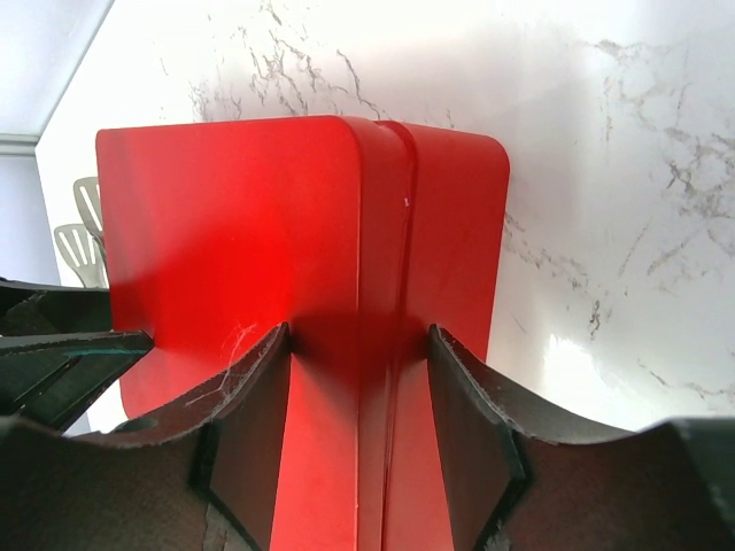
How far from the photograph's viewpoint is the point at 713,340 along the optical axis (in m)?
0.13

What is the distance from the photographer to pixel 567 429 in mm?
66

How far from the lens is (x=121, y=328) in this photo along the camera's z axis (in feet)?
0.97

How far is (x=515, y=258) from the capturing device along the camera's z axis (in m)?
0.17

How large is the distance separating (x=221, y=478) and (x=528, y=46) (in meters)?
0.16

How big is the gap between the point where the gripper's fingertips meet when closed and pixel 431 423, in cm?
3.9

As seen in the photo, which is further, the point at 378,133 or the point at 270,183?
the point at 270,183

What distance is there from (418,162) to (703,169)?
3.12 inches

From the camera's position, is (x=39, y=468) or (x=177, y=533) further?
(x=177, y=533)

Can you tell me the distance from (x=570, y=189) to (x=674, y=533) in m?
0.13

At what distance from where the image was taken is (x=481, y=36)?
6.40 inches

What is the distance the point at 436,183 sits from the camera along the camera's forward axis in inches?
5.19

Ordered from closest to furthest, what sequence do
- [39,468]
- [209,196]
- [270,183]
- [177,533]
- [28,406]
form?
[39,468]
[177,533]
[270,183]
[209,196]
[28,406]

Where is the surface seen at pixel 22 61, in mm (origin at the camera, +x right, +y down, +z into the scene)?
(-396, -248, 513)

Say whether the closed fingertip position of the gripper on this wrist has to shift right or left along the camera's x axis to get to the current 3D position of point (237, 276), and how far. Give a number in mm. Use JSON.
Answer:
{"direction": "left", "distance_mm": 46}

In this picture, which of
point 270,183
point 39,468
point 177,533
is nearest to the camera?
point 39,468

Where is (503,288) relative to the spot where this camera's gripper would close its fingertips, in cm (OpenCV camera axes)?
(5.5, -1.6, 2.2)

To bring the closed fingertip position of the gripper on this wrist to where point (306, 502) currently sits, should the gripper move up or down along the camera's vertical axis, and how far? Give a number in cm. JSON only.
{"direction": "down", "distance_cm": 5.8}

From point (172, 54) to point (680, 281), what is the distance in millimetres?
352

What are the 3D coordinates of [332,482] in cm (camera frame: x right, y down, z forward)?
(-1.0, 6.5, 14.1)

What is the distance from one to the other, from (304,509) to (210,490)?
0.10 meters

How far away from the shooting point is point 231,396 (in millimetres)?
88

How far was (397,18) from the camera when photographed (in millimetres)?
187

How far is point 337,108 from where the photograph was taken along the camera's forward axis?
0.722ft

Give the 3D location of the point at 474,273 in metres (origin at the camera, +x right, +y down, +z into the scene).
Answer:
(0.039, -0.001, 0.159)

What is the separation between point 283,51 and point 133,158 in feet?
0.32

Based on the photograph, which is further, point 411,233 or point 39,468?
point 411,233
